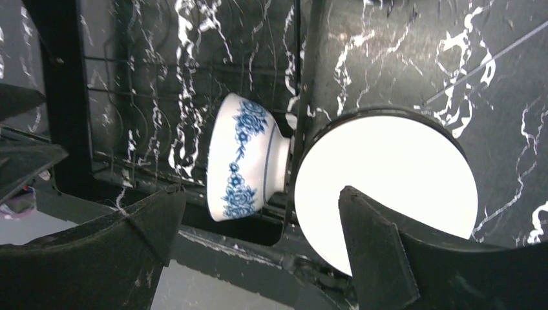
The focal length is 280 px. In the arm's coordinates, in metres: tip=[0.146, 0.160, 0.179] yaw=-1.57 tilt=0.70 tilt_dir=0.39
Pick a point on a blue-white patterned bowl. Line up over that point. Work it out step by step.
Blue-white patterned bowl: pixel (248, 144)
Where the gripper would land: (312, 139)
Offset right in the image ≈ -0.033 m
Offset up in the image ≈ 0.011 m
Image right, in the arm's axes = (cos(yaw), sin(yaw)) = (cos(-1.57), sin(-1.57)) = (0.001, -1.000)
Image up, in the arm's axes = (-sin(yaw), cos(yaw)) = (1.000, 0.001)
Move = offset right × image right + offset up × image up = -0.033 × (0.001, -1.000) + 0.011 × (1.000, 0.001) = (0.011, 0.033) m
New position = tip + move = (0.146, 0.160) + (0.011, 0.033) = (0.157, 0.193) m
Length of the move = √(0.011² + 0.033²) = 0.035 m
Lined up before the move (within 0.02 m)? 0.035 ≥ 0.02, so no
